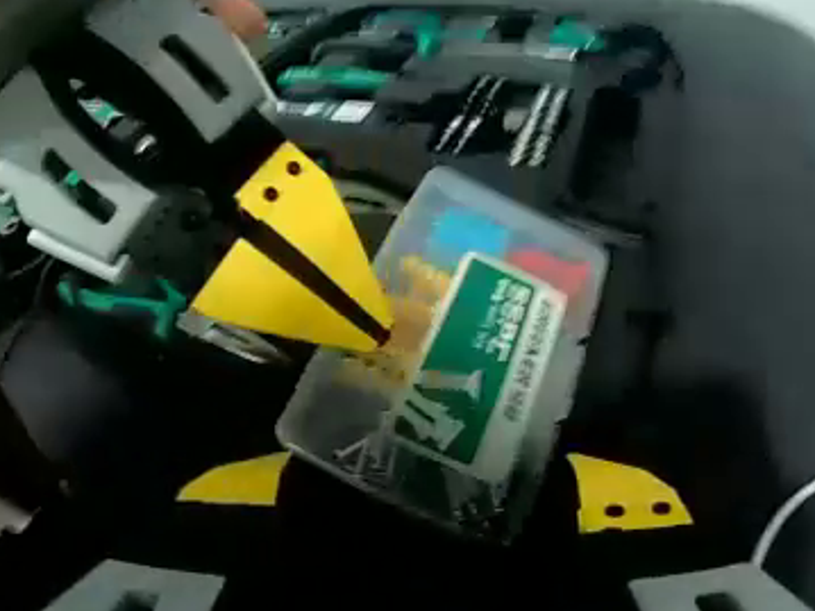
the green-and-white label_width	4 centimeters
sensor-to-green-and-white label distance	13 centimeters
